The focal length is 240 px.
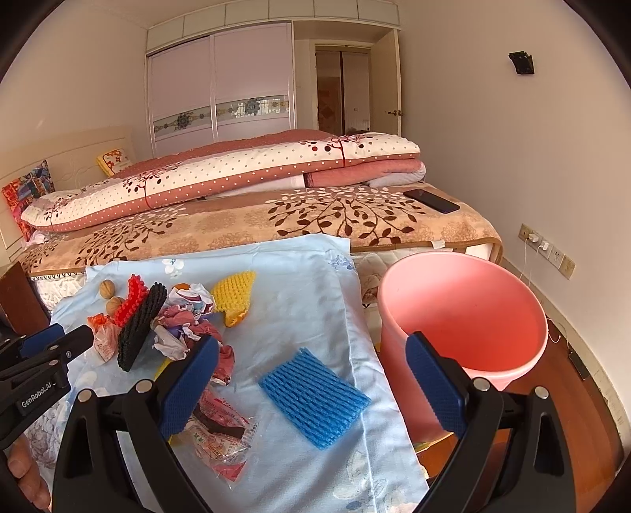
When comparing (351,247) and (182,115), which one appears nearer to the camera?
(351,247)

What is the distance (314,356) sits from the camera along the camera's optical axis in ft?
0.767

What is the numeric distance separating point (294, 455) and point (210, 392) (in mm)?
87

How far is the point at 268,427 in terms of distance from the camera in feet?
0.548

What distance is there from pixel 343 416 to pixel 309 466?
0.159 feet

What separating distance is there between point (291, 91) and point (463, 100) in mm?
1706

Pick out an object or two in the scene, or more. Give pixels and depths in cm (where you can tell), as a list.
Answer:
- pink bucket [465, 316]: 34.0 cm
- blue net [314, 395]

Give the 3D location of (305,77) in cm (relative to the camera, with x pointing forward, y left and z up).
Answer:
(239.3, 9.5, 241.7)

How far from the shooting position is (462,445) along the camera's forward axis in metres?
0.041

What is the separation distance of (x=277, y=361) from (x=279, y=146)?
58.5 centimetres

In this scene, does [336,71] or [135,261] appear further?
[336,71]

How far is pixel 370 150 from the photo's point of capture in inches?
23.99

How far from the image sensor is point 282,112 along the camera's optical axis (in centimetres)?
219.2

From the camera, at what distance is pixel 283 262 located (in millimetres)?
380

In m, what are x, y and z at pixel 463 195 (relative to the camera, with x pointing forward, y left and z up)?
(1.524, -1.128, 0.543)

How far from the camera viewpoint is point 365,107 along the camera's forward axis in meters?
2.987

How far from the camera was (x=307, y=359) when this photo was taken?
0.214m

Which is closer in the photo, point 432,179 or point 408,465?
point 408,465
